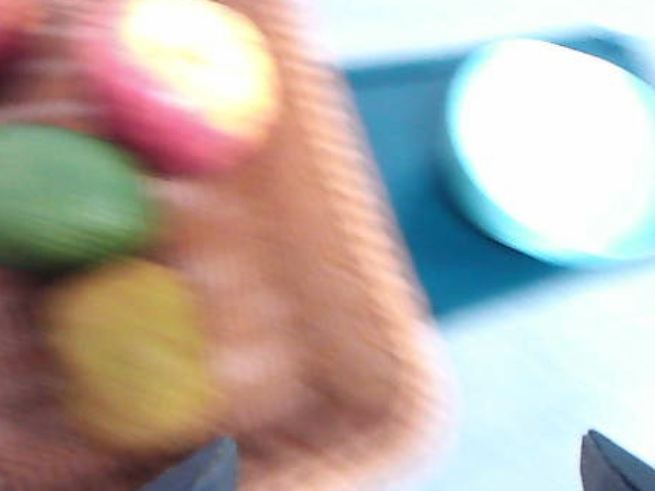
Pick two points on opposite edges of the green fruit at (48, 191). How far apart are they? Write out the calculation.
True size ≈ 5.3 cm
Edge pixels: (48, 126), (48, 269)
Size in the image = 269 − 126 = 143 px
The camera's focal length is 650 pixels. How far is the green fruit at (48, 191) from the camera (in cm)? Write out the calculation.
Distance = focal length × true size ÷ size in the image = 650 × 5.3 ÷ 143 = 24.1 cm
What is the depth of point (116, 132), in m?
0.262
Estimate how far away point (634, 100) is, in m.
0.384
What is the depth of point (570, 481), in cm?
33.2
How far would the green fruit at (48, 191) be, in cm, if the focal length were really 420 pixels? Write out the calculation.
Distance = focal length × true size ÷ size in the image = 420 × 5.3 ÷ 143 = 15.6 cm
